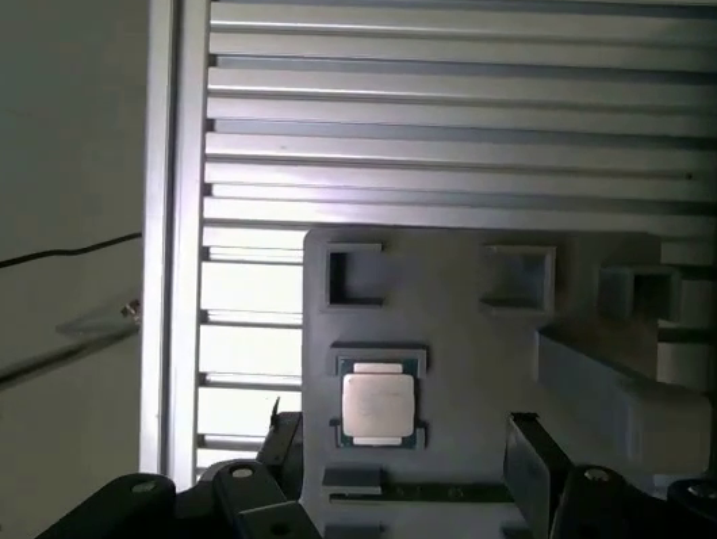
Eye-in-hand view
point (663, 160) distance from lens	324 millimeters
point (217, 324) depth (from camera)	338 millimeters
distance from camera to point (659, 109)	322 millimeters
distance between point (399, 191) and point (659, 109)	167 millimeters
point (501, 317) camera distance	325 millimeters
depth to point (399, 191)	331 millimeters
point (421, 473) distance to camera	331 millimeters
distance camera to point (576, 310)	324 millimeters
